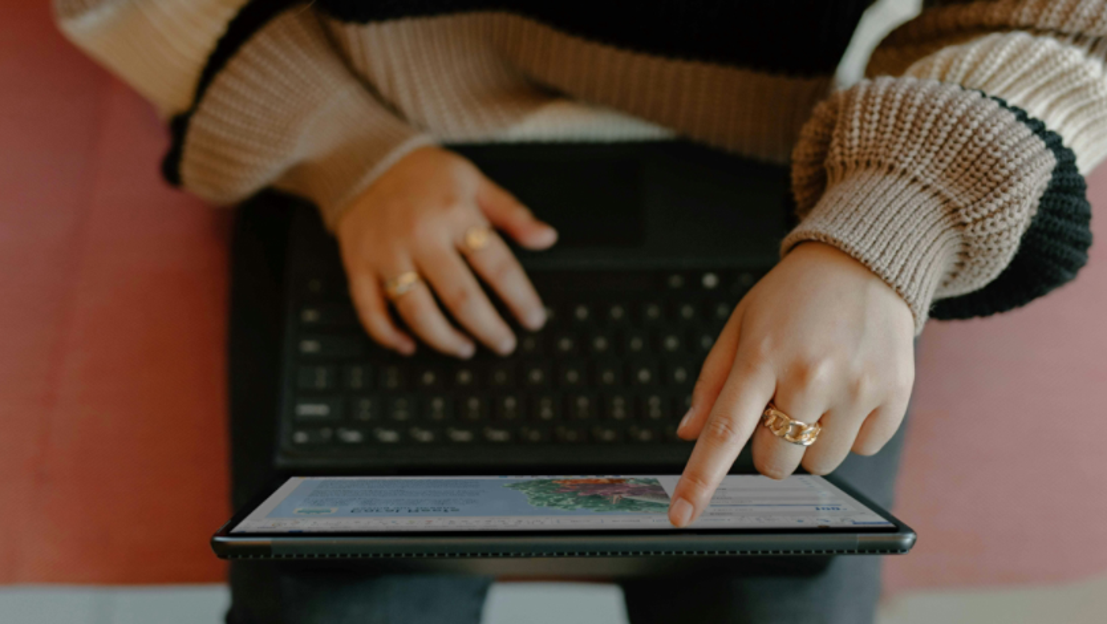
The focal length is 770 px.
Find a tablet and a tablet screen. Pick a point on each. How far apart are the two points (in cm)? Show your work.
Tablet: at (556, 523), depth ≈ 31.1 cm
Tablet screen: at (550, 507), depth ≈ 32.3 cm
Gap across the image ≈ 0.4 cm
Depth gap = 32.3 - 31.1 = 1.2 cm
Distance = √(gap across the image² + depth gap²) = √(0.4² + 1.2²) = 1.3 cm
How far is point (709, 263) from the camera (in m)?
0.435
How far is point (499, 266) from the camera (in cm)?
43.7
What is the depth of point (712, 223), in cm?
44.6
